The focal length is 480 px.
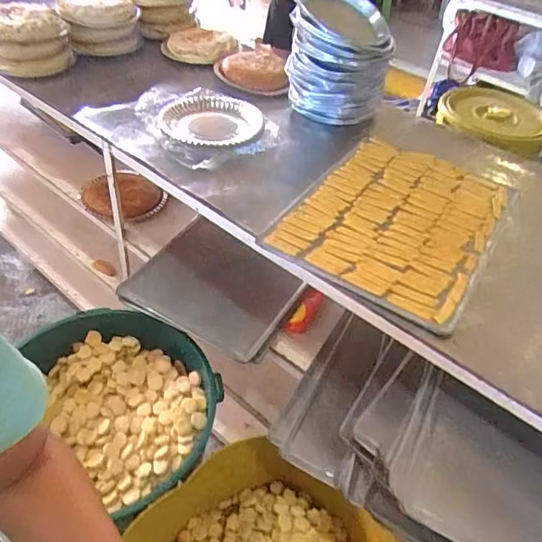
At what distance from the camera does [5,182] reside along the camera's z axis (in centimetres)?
166.5

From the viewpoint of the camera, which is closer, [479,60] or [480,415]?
[480,415]

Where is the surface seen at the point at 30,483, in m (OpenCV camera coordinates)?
(-0.191, 0.168, 0.375)

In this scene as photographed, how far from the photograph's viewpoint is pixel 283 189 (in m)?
0.925

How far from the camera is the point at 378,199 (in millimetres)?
906

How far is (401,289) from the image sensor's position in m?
0.739

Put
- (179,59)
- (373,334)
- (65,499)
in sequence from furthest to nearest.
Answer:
(179,59), (373,334), (65,499)

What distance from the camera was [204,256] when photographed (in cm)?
116.4

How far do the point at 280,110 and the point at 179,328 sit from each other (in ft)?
1.958

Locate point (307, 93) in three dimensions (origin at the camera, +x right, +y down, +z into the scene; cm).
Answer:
(8.1, -39.3, 107.7)

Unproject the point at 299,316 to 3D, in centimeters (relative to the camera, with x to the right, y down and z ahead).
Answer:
(5.7, 9.2, 99.1)

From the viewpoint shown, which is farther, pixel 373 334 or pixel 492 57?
pixel 492 57

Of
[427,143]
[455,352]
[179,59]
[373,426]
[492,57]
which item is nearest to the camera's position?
[455,352]

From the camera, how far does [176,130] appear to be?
3.386 feet

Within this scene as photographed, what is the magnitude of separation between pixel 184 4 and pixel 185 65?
0.236m

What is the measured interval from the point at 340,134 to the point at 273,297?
0.391 m

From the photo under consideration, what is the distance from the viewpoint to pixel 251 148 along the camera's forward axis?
972 millimetres

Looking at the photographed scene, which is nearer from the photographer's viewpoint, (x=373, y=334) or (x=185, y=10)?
(x=373, y=334)

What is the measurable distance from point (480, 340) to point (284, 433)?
13.92 inches

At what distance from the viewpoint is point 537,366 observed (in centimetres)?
67.4

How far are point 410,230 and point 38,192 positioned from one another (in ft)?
4.147

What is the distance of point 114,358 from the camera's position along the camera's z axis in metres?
1.060

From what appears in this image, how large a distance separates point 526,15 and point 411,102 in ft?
2.345
